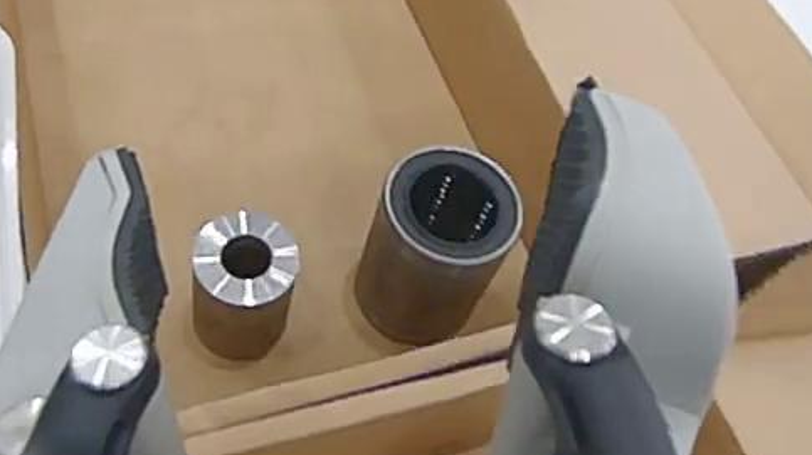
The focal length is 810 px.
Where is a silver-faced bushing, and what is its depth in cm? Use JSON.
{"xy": [246, 286], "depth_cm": 28.4}
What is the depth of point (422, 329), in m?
0.322
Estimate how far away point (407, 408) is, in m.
0.256
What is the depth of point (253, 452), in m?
0.244
